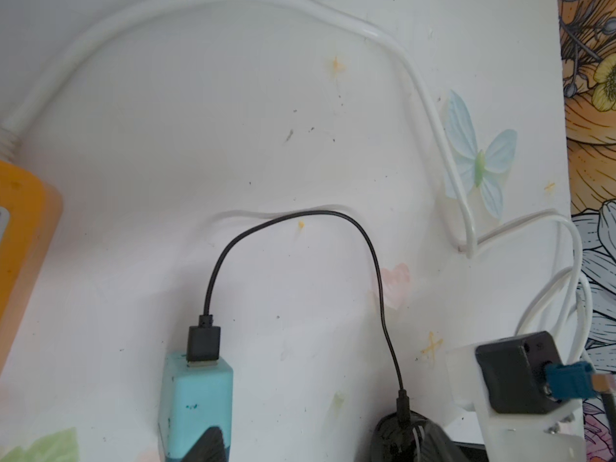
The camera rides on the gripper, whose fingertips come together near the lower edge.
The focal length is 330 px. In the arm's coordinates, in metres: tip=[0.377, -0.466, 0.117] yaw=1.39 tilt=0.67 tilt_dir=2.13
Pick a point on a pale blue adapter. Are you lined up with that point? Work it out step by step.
Pale blue adapter: pixel (198, 397)
Spot straight below the gripper: (231, 349)
Gap right in the picture ≈ -0.024 m
Gap up in the picture ≈ -0.007 m
Picture right, in the arm's axes = (cos(yaw), sin(yaw)) = (cos(1.39), sin(1.39)) = (0.180, 0.984)
Picture up, in the arm's axes = (-sin(yaw), cos(yaw)) = (-0.984, 0.180)
Move = gap right × picture right + gap up × picture up = -0.024 × (0.180, 0.984) + (-0.007) × (-0.984, 0.180) = (0.003, -0.025) m
Target = tip + move = (0.377, -0.466) + (0.003, -0.025) = (0.380, -0.491) m
Distance to move = √(0.003² + (-0.025)²) = 0.025 m
Lined up (within 0.02 m)? 0.025 ≥ 0.02, so no
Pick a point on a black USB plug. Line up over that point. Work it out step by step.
Black USB plug: pixel (204, 342)
Spot straight below the gripper: (231, 349)
Gap right in the picture ≈ -0.019 m
Gap up in the picture ≈ 0.013 m
Picture right, in the arm's axes = (cos(yaw), sin(yaw)) = (cos(1.39), sin(1.39)) = (0.180, 0.984)
Picture up, in the arm's axes = (-sin(yaw), cos(yaw)) = (-0.984, 0.180)
Move = gap right × picture right + gap up × picture up = -0.019 × (0.180, 0.984) + 0.013 × (-0.984, 0.180) = (-0.016, -0.016) m
Target = tip + move = (0.377, -0.466) + (-0.016, -0.016) = (0.361, -0.482) m
Distance to move = √((-0.016)² + (-0.016)²) = 0.023 m
Already lined up (within 0.02 m)? 0.023 ≥ 0.02, so no
